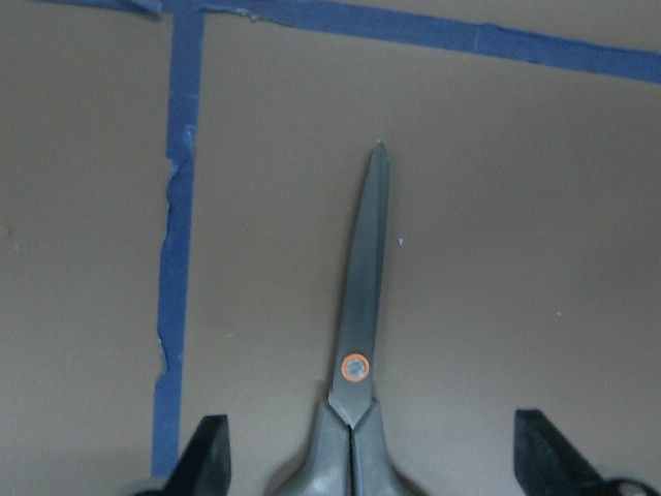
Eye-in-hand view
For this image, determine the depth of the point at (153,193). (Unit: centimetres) 16.6 centimetres
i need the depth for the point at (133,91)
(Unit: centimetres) 15.9 centimetres
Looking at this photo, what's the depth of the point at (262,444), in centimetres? 18.9 centimetres
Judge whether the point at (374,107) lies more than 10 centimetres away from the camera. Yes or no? yes
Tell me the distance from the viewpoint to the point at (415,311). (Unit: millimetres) 184 millimetres
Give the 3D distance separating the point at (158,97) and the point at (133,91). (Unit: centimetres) 0.8 centimetres
